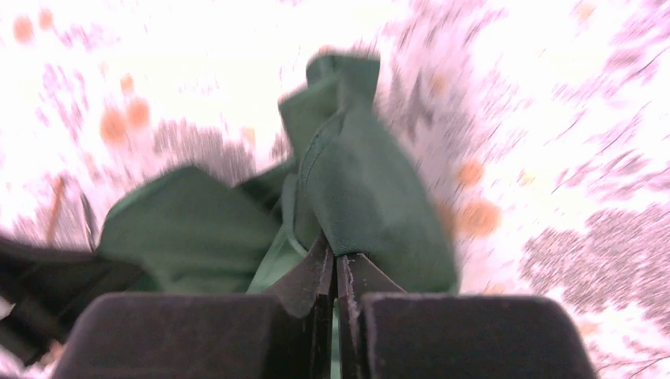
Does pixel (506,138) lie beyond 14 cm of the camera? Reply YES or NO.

YES

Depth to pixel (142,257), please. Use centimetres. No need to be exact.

about 28 cm

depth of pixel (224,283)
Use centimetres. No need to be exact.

about 29 cm

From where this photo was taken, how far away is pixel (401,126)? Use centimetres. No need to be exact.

about 30 cm

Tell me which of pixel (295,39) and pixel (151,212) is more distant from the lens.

pixel (295,39)

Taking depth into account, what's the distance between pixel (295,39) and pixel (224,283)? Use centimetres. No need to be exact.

about 23 cm

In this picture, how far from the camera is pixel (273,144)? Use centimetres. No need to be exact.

about 34 cm

